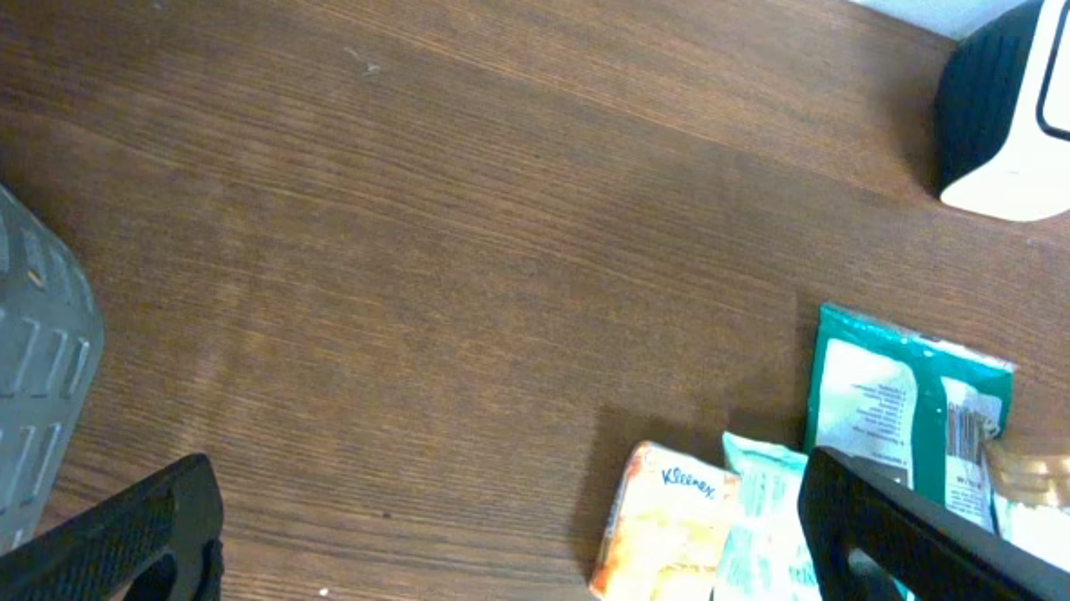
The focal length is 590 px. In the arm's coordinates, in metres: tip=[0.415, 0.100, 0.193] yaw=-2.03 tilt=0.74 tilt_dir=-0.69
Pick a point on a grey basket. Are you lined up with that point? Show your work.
Grey basket: at (19, 337)
Spot straight below the gripper: (421, 449)
Offset right in the picture ≈ -0.137 m
Offset up in the picture ≈ 0.035 m
Picture right, in the arm's axes = (cos(yaw), sin(yaw)) = (cos(-2.03), sin(-2.03)) = (-0.443, -0.896)
Picture up, in the arm's axes = (-sin(yaw), cos(yaw)) = (0.896, -0.443)
Move = offset right * picture right + offset up * picture up = -0.137 * (-0.443, -0.896) + 0.035 * (0.896, -0.443) = (0.092, 0.107) m
Target = tip + move = (0.415, 0.100) + (0.092, 0.107) = (0.507, 0.207) m
Length of the move = sqrt(0.092^2 + 0.107^2) = 0.141 m
Lined up (within 0.02 m)? 0.141 >= 0.02, so no
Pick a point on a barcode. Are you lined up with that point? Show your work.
Barcode: at (965, 420)
Spot straight below the gripper: (421, 449)
Offset right in the picture ≈ 0.318 m
Offset up in the picture ≈ 0.019 m
Picture right, in the arm's axes = (cos(yaw), sin(yaw)) = (cos(-2.03), sin(-2.03)) = (-0.443, -0.896)
Picture up, in the arm's axes = (-sin(yaw), cos(yaw)) = (0.896, -0.443)
Move = offset right * picture right + offset up * picture up = 0.318 * (-0.443, -0.896) + 0.019 * (0.896, -0.443) = (-0.124, -0.293) m
Target = tip + move = (0.415, 0.100) + (-0.124, -0.293) = (0.291, -0.193) m
Length of the move = sqrt((-0.124)^2 + (-0.293)^2) = 0.318 m
Lined up (within 0.02 m)? 0.318 >= 0.02, so no
